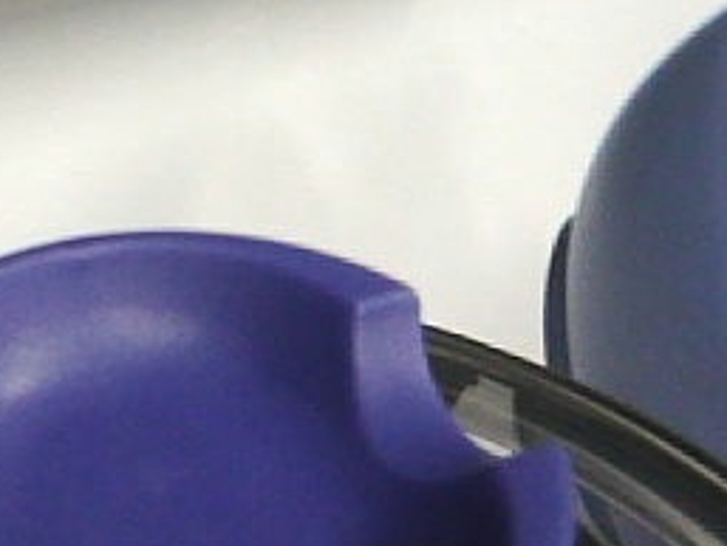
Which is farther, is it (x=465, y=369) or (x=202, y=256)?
(x=465, y=369)

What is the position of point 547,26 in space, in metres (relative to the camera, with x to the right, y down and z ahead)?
(0.078, -0.105, 0.605)

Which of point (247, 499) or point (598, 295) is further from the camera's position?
point (598, 295)

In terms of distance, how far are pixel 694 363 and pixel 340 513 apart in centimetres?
10.7

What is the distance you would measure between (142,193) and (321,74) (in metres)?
0.092

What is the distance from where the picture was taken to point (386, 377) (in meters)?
0.123

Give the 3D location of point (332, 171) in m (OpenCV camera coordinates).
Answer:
(-0.011, -0.037, 0.505)

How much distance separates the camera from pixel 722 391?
20.6 centimetres

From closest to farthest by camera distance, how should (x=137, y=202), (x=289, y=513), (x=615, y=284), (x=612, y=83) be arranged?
(x=289, y=513), (x=615, y=284), (x=137, y=202), (x=612, y=83)

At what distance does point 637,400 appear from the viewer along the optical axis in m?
0.220

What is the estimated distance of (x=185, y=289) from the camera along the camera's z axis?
0.130 meters

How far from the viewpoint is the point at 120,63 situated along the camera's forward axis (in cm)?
40.0

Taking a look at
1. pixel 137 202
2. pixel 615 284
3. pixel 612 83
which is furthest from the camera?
pixel 612 83

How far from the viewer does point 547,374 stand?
196 millimetres

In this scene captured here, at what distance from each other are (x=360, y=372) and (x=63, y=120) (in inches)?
11.10

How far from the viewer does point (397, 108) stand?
528 millimetres

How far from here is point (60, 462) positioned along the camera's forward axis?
0.118 meters

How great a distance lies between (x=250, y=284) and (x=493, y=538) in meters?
0.036

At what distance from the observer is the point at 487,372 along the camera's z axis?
0.197 meters

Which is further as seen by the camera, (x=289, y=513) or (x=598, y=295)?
(x=598, y=295)

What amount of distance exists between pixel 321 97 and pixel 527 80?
0.146 m

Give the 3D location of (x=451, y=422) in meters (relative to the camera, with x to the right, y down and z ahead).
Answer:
(0.007, 0.013, 0.121)
